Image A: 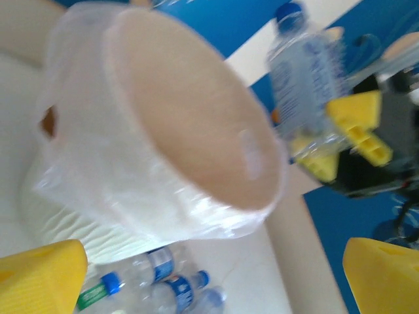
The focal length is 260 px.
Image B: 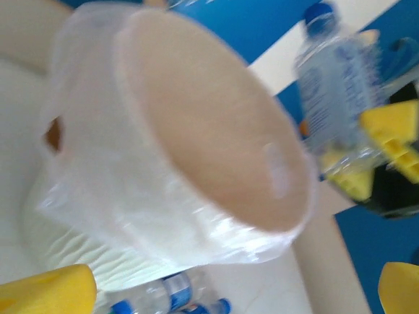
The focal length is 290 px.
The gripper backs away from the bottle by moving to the left.
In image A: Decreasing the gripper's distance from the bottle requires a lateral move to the right.
